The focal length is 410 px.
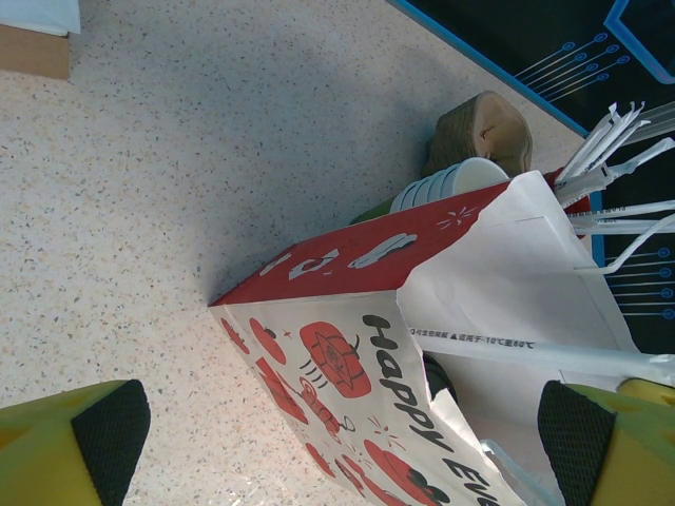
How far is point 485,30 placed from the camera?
0.631m

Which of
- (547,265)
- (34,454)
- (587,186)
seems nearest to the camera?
(34,454)

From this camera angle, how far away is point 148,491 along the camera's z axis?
1.040ft

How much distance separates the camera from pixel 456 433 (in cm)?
15.6

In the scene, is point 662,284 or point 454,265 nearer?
point 454,265

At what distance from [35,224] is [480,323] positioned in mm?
337

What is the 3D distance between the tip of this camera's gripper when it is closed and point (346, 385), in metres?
0.127

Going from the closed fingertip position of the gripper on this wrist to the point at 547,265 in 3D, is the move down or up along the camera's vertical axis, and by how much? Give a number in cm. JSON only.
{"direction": "up", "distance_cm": 2.7}

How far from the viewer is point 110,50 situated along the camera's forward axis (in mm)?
347

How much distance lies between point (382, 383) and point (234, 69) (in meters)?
0.356

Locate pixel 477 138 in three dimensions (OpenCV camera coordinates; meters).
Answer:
(0.153, -0.125, 0.449)

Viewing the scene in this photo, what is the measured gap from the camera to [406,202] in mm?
352

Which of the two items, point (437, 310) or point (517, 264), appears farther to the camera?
point (437, 310)

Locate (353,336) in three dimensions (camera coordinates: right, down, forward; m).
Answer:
(0.007, 0.037, 0.180)

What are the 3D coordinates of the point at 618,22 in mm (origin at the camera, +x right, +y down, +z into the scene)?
(411, -336, 595)

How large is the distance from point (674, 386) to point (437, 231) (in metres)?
0.109

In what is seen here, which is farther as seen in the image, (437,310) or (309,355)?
(437,310)

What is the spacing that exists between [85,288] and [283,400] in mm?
181

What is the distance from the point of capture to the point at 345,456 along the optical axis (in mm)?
299

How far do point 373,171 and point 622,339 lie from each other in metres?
0.321

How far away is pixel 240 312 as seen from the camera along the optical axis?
29.6 cm

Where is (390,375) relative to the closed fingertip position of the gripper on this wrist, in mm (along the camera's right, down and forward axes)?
(21, 17, 77)

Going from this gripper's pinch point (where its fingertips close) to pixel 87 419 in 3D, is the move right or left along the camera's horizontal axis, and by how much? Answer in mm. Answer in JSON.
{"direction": "left", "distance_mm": 46}

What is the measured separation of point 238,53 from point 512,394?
15.96 inches

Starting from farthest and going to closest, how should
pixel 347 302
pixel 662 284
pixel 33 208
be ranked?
pixel 662 284, pixel 33 208, pixel 347 302

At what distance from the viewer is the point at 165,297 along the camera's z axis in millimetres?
344

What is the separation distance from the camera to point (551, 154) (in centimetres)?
73.9
